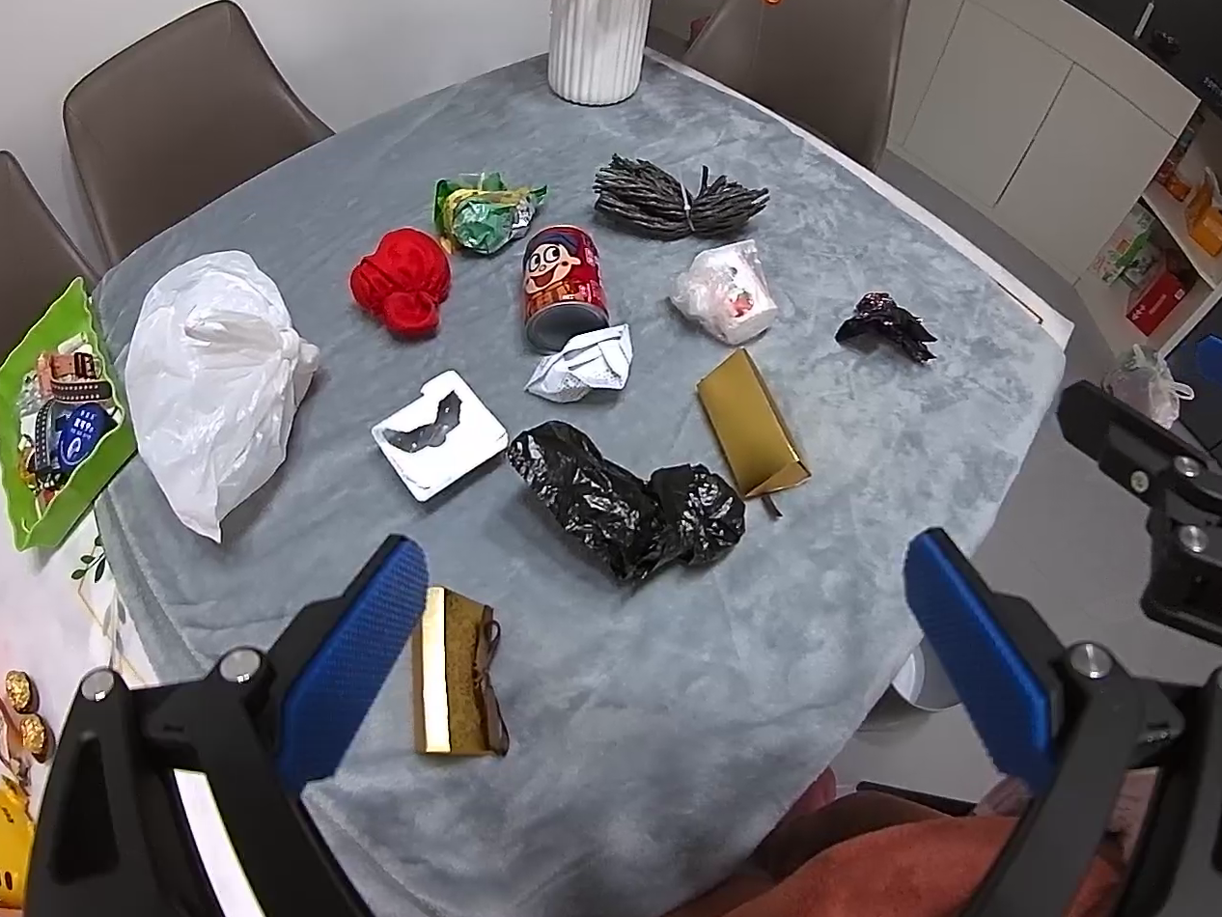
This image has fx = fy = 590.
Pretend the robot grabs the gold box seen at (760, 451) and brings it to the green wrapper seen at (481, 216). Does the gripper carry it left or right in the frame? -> left
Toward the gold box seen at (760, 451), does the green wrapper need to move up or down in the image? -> down
